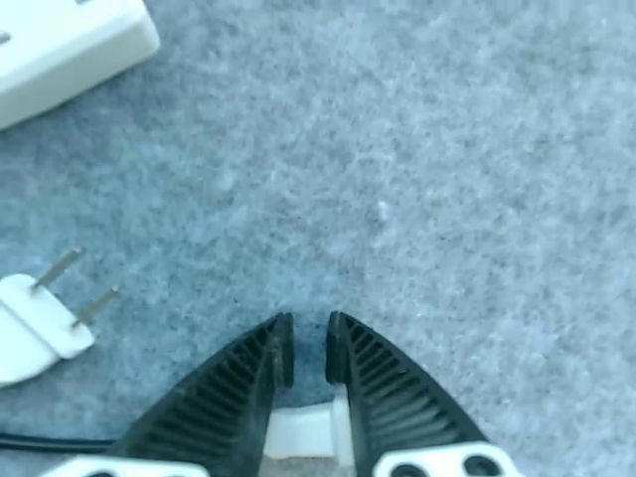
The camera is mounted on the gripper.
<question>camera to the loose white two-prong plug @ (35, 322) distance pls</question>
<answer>Depth: 12.0 centimeters.</answer>
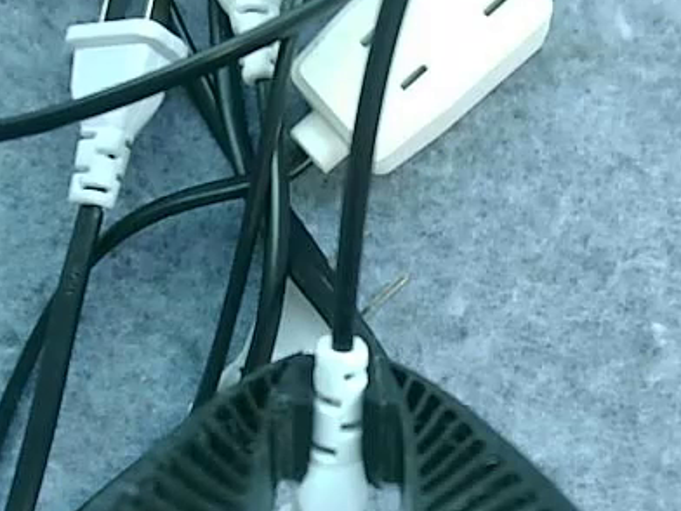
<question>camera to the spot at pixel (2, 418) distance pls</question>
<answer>Depth: 17.5 centimeters.</answer>
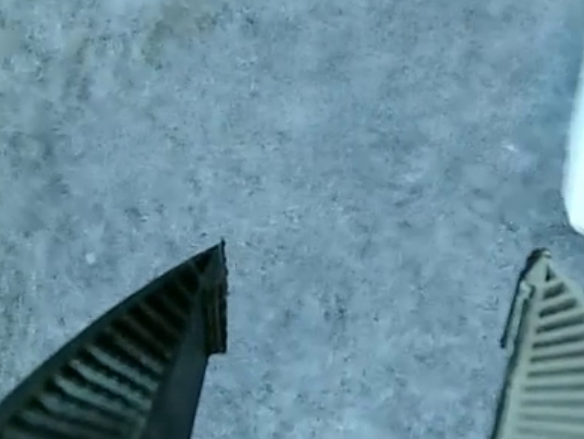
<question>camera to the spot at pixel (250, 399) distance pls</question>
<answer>Depth: 22.0 centimeters.</answer>
